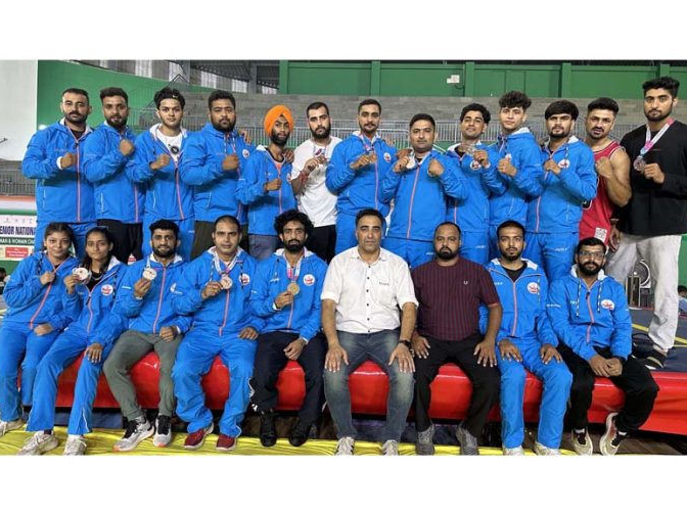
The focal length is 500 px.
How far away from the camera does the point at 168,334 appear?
368 cm

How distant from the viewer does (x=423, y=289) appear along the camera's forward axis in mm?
3779

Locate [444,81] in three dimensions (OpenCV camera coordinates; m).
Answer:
(3.34, -5.86, 16.53)

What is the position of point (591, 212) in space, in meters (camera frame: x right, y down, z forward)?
(2.15, -0.39, 4.30)

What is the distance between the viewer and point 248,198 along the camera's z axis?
169 inches

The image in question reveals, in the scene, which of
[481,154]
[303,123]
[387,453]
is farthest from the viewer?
[303,123]

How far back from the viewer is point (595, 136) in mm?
4151

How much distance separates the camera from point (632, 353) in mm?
4049

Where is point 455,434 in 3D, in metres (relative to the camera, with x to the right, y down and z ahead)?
(0.89, 1.41, 3.97)

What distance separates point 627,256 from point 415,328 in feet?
6.41

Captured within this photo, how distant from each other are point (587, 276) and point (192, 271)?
3021 millimetres

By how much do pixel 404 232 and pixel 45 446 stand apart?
310 centimetres

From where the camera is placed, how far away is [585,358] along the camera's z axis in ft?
11.6

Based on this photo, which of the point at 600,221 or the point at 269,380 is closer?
the point at 269,380

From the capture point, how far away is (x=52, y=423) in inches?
136

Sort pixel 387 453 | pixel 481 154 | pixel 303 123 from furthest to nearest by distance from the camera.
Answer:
pixel 303 123, pixel 481 154, pixel 387 453

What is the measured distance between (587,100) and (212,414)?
1489cm

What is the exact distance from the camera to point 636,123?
47.3 ft

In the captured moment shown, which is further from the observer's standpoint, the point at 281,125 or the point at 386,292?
the point at 281,125

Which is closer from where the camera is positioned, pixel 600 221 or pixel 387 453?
pixel 387 453

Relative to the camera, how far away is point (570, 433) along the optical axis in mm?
3833

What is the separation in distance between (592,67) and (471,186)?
15150 millimetres

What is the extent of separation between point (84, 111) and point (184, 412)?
282 centimetres
